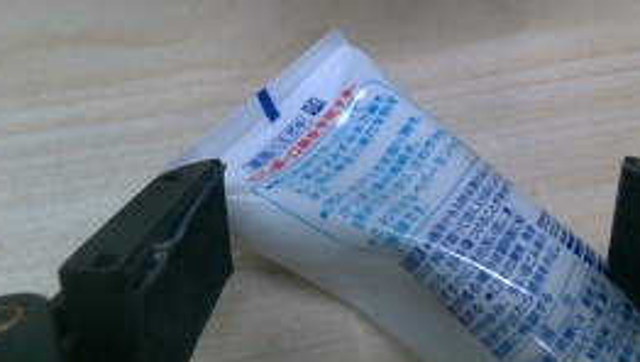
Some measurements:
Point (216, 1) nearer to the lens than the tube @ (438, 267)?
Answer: nope
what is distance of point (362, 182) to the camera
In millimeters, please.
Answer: 105
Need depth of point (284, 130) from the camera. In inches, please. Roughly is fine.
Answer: 5
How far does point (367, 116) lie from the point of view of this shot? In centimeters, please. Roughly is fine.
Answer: 12
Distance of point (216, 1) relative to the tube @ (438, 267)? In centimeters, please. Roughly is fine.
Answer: 9
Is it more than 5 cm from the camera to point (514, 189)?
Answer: yep
